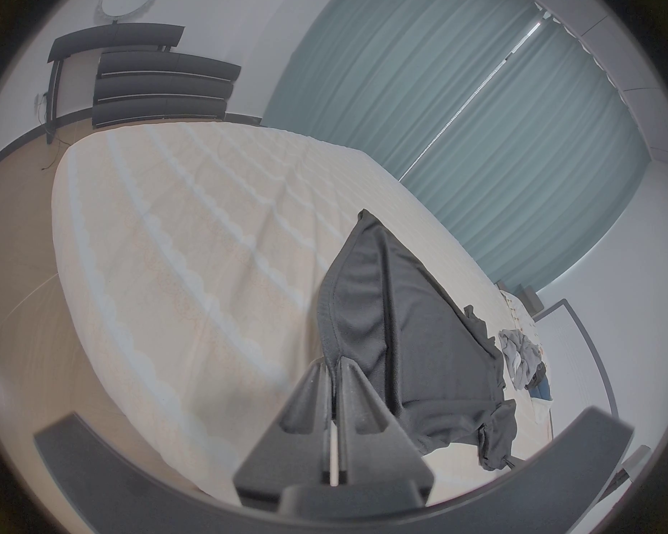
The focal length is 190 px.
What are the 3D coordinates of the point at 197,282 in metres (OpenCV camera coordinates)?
(-0.124, 0.014, 0.145)

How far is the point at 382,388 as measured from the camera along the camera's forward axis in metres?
0.167

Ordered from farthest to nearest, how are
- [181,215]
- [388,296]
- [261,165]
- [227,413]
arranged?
[261,165] > [388,296] > [181,215] > [227,413]

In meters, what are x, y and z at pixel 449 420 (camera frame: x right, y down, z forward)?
(0.152, 0.203, 0.175)

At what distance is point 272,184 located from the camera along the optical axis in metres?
0.297

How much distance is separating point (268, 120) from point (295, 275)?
7.465 feet

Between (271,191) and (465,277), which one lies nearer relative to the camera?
(271,191)

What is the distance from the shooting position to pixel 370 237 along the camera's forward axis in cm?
35.7

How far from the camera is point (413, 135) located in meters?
1.209

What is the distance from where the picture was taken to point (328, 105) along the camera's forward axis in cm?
135.5

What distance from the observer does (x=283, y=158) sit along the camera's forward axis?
388 mm

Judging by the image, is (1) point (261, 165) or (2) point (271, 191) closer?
(2) point (271, 191)

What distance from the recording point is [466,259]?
3.080 ft

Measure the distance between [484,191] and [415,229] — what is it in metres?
1.144

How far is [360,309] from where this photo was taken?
221 mm

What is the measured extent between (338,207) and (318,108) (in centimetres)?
170.9

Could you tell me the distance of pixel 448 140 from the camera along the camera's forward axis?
1108 mm

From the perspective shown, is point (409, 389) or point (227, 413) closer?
point (227, 413)

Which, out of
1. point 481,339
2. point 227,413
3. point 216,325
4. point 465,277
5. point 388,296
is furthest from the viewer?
point 465,277

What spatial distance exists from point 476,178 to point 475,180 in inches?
0.77

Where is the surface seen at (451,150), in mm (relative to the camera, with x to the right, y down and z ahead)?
(907, -890, 1134)

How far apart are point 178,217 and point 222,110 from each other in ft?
6.676

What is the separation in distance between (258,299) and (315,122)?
6.312 ft
